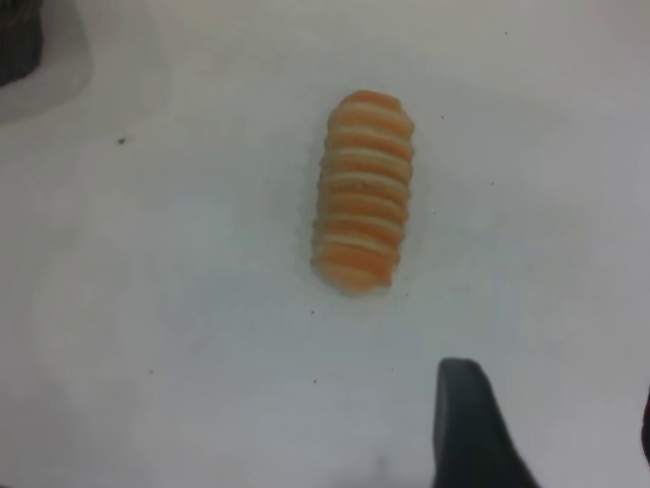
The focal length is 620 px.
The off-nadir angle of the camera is 21 degrees.
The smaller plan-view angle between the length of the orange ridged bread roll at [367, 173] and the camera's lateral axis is 83 degrees.
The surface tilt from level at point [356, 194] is 6 degrees.
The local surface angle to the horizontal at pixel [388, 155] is 19 degrees.
